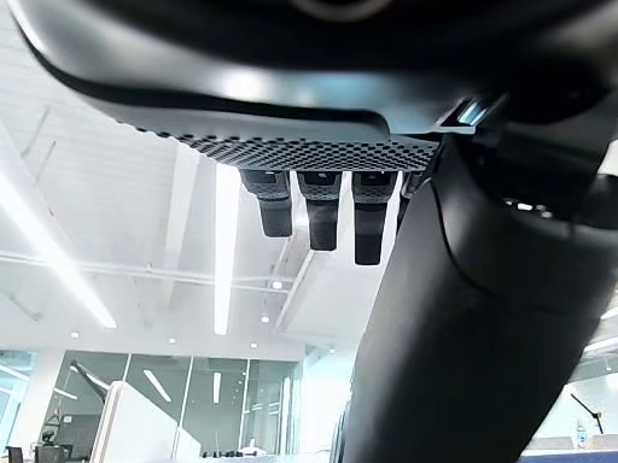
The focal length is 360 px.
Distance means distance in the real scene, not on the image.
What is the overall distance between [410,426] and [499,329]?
2.5 cm

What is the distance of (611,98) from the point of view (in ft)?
0.150

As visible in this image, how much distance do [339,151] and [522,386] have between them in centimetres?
5.7

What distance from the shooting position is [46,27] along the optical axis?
0.178ft

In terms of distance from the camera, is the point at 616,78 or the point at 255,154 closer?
the point at 616,78

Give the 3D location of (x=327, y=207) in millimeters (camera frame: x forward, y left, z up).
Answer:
(166, -9, 11)

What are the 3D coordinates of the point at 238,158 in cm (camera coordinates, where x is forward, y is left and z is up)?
(8.9, 1.6, 1.7)

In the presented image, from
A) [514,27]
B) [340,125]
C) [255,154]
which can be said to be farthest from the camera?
[255,154]

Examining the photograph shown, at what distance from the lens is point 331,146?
0.077 meters

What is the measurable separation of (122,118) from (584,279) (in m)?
0.076

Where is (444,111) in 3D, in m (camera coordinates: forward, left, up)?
(0.057, -0.022, 0.019)

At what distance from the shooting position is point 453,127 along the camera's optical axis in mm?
59

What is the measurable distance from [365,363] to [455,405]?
0.019m

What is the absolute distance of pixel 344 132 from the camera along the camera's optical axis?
0.067 meters

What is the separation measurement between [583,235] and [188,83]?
0.061 meters

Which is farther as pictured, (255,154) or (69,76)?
(255,154)

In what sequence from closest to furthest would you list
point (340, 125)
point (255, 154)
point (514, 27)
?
point (514, 27) → point (340, 125) → point (255, 154)

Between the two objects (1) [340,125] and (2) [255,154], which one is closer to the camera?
(1) [340,125]

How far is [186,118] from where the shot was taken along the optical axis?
0.215ft

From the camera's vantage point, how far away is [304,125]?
66 mm

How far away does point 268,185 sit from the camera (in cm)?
13.8

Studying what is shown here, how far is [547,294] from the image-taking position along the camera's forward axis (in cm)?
4.9

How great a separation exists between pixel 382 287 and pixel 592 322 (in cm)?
3.6
